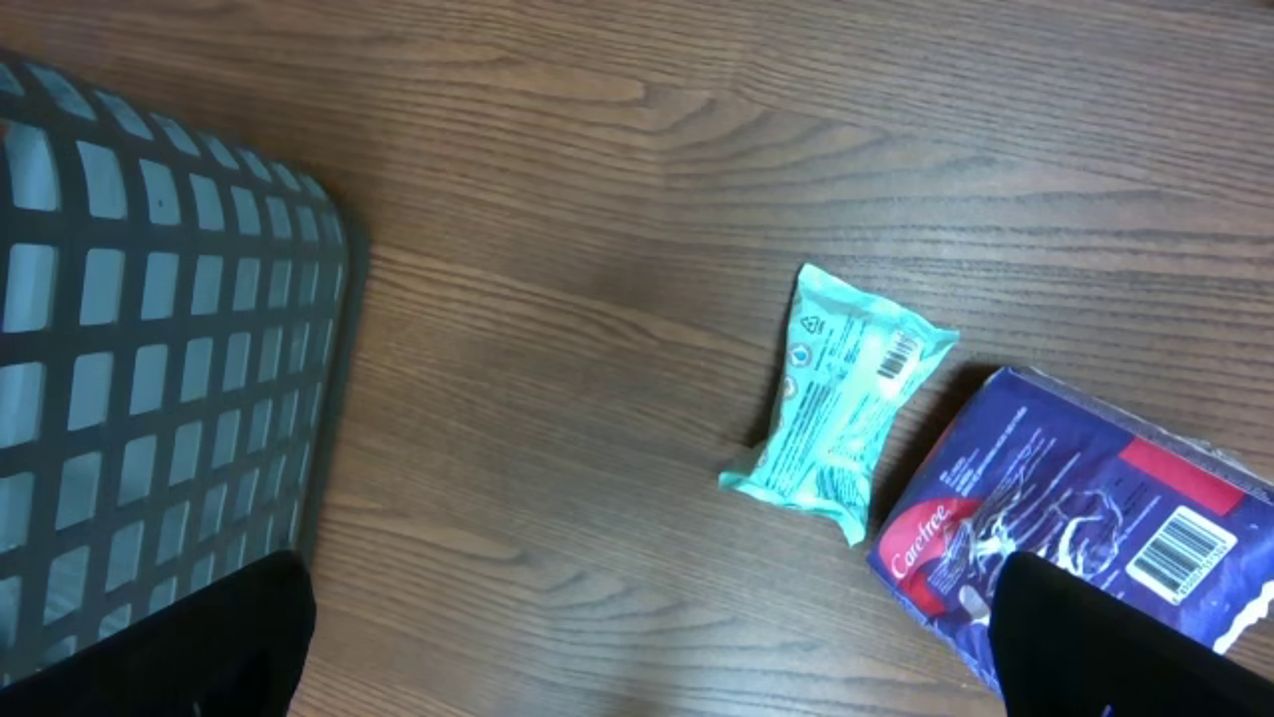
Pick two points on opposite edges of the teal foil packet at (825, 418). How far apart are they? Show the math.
Physical size: about 12.2 cm
Endpoints: (785, 506), (882, 297)
Size in the image = sqrt((882 - 785)^2 + (506 - 297)^2) = 230 px
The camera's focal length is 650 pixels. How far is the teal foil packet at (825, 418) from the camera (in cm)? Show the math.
Depth = focal length * physical size / size in the image = 650 * 12.2 / 230 = 34.5 cm
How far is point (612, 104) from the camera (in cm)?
36.1
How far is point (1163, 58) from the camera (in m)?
0.311
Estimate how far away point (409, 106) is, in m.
0.383
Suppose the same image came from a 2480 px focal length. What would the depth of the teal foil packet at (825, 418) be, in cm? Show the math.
Depth = focal length * physical size / size in the image = 2480 * 12.2 / 230 = 131.5 cm
